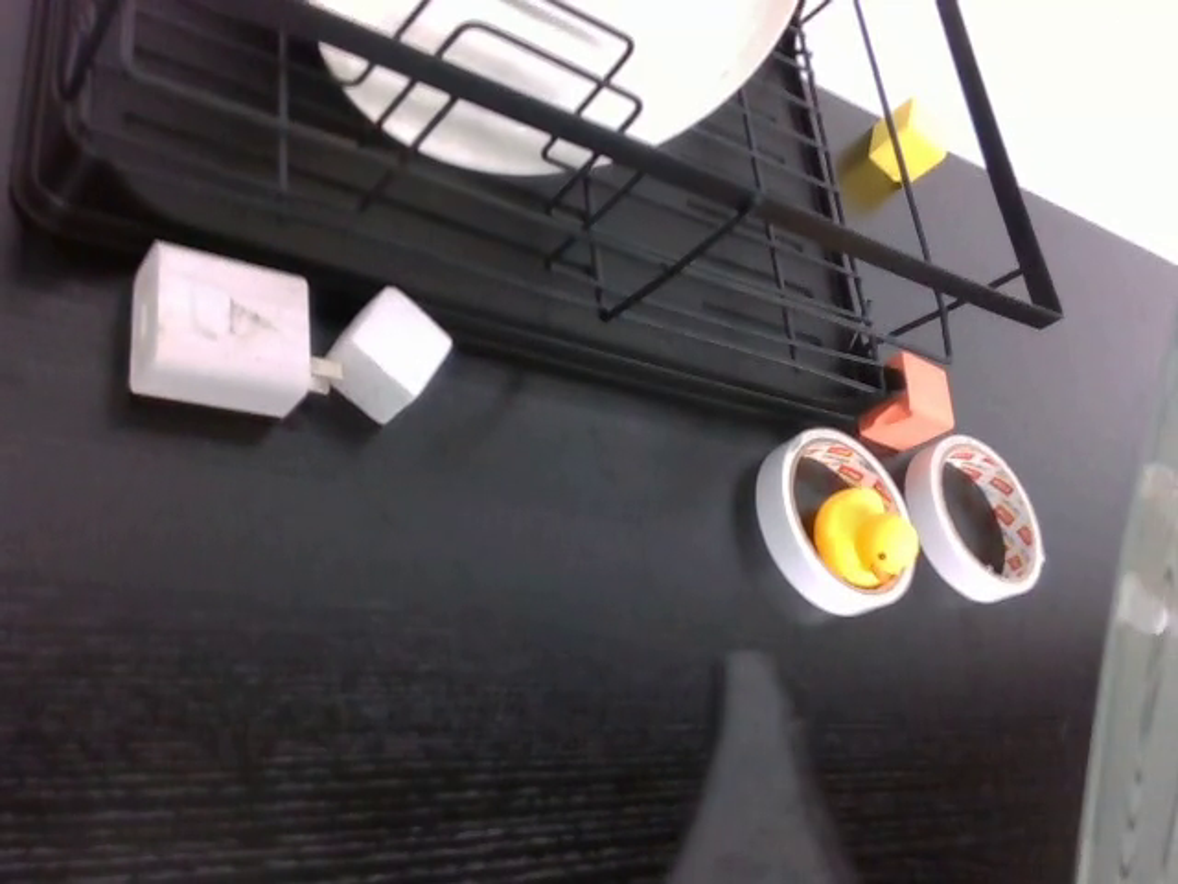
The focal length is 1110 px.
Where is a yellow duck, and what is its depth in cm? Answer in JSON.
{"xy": [866, 535], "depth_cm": 54.5}
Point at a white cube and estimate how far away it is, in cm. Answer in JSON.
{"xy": [391, 356], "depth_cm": 42.9}
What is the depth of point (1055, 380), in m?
0.804
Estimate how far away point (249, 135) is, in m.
0.452
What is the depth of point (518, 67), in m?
0.460
